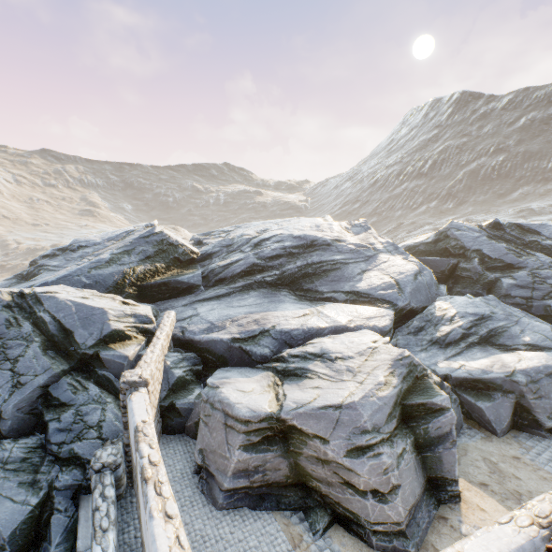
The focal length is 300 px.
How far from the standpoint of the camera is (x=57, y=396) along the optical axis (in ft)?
29.8

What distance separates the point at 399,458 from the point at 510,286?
47.5 feet

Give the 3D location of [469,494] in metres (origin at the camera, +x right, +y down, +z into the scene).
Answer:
(5.36, 6.07, 8.47)

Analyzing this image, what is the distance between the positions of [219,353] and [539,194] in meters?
81.0

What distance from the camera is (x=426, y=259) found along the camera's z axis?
68.5 ft

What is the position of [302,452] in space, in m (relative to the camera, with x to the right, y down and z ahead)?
(0.67, 4.47, 7.66)

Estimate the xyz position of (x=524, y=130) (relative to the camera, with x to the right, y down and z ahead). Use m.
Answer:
(63.05, -36.97, 76.44)

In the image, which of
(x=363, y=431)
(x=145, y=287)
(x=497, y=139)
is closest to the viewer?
(x=363, y=431)

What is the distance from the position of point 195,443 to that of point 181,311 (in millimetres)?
6457

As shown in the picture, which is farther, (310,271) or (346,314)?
(310,271)

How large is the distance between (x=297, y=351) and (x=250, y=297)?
17.5 ft

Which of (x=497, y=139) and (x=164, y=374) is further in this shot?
(x=497, y=139)

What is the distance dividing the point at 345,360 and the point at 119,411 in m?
7.41

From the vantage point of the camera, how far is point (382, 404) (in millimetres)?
7675

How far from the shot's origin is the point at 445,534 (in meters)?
7.39

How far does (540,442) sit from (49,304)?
17866mm

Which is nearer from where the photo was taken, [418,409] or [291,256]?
[418,409]

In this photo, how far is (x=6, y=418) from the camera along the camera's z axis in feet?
27.2

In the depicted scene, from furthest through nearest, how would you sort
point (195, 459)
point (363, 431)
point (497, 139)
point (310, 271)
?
point (497, 139), point (310, 271), point (195, 459), point (363, 431)

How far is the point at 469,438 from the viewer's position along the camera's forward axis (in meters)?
10.6

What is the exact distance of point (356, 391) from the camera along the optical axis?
804 cm

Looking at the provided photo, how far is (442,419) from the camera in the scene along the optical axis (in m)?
8.27

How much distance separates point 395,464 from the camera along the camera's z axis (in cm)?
703
